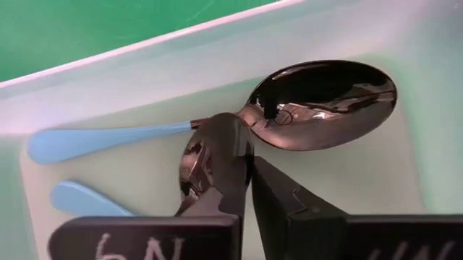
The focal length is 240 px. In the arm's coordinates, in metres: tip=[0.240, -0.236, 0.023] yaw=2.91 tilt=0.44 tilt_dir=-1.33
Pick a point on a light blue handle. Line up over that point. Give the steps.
Light blue handle: at (55, 144)
Going straight down, the gripper lands at: (257, 164)
Error right in the image ≈ -0.125 m
Error up in the image ≈ 0.010 m
Image right, in the arm's axes = (cos(yaw), sin(yaw)) = (cos(2.91), sin(2.91)) = (-0.973, 0.230)
Image up, in the arm's axes = (-sin(yaw), cos(yaw)) = (-0.230, -0.973)
Move = error right · image right + error up · image up = -0.125 · (-0.973, 0.230) + 0.010 · (-0.230, -0.973) = (0.119, -0.038) m
Goal = tip + move = (0.240, -0.236) + (0.119, -0.038) = (0.359, -0.274) m
Length of the move = √(0.119² + (-0.038)²) = 0.125 m
Lined up before moving (within 0.02 m)? 0.125 ≥ 0.02, so no
